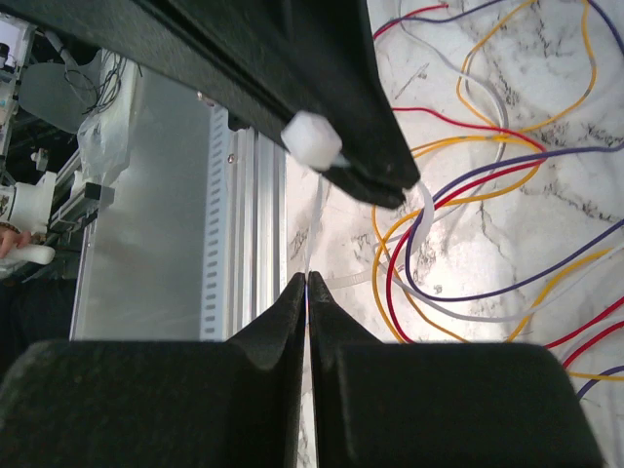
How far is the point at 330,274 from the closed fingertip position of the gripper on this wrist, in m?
0.117

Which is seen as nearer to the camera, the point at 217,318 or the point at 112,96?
the point at 217,318

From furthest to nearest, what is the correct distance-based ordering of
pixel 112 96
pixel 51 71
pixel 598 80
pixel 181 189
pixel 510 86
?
pixel 51 71 > pixel 112 96 > pixel 181 189 > pixel 510 86 > pixel 598 80

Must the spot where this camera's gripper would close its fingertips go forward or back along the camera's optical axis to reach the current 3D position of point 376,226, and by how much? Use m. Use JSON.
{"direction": "forward", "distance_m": 0.095}

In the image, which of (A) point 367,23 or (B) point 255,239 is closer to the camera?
(A) point 367,23

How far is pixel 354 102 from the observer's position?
7.5cm

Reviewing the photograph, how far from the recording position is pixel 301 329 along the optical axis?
0.297 ft

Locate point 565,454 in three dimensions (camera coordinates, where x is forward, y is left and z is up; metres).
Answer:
(0.028, -0.019, -0.016)

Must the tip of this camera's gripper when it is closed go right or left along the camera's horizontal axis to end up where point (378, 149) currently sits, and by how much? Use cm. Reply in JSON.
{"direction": "right", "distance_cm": 1.7}

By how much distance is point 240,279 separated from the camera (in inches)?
13.30

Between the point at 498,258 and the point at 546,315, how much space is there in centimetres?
3.3

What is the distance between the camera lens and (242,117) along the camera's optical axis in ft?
0.242

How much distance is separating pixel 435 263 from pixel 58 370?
201 mm

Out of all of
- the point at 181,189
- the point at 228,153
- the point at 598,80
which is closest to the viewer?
the point at 598,80

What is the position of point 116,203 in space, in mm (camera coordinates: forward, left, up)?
(604, 314, 52)

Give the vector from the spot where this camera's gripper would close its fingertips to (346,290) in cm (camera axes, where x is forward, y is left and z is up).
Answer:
(10.3, -2.7, -1.7)

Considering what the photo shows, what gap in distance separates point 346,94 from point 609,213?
0.148 meters

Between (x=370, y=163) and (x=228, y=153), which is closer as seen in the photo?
(x=370, y=163)

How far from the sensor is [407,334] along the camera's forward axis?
21.6 centimetres

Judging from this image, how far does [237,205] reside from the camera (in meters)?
0.360

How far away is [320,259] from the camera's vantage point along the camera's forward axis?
0.273 meters

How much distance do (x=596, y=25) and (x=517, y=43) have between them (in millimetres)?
34

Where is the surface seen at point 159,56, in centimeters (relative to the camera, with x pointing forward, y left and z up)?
(7.5, 3.0, 3.6)

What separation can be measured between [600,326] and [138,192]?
546 mm

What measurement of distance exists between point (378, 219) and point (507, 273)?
0.084 metres

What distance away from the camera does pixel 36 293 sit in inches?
30.75

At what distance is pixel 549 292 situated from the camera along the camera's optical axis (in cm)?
17.1
